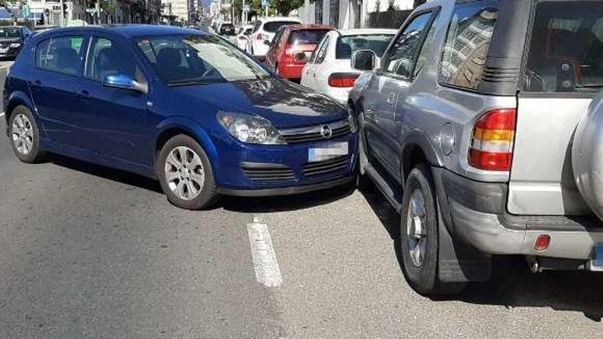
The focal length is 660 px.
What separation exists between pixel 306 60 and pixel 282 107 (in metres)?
8.41

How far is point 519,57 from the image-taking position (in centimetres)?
321

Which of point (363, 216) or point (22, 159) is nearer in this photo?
point (363, 216)

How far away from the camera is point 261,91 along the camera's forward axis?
6391mm

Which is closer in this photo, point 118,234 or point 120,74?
point 118,234

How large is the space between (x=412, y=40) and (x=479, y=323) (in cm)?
226

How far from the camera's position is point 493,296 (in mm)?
4180

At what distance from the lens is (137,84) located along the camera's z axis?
614 cm

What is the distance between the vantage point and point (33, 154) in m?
7.77

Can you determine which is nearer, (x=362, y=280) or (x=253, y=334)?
(x=253, y=334)

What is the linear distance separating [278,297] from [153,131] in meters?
2.53

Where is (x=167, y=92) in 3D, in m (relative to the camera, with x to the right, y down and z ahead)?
(-1.22, -0.70, 6.02)

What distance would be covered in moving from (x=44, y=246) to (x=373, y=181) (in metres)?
2.70

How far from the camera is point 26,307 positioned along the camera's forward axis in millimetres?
3959

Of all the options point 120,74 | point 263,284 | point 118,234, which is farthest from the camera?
point 120,74

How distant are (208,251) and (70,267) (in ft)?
3.20

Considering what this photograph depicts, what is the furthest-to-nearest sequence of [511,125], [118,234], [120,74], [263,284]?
1. [120,74]
2. [118,234]
3. [263,284]
4. [511,125]

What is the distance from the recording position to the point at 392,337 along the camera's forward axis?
3613mm

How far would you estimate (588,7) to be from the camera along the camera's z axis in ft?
10.5

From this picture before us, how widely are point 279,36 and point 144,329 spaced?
1303 cm

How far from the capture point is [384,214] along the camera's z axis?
6.05m

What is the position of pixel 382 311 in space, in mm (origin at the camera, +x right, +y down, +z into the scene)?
(477, 844, 3918)

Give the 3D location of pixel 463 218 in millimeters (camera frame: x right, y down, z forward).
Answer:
(839, 252, 3424)
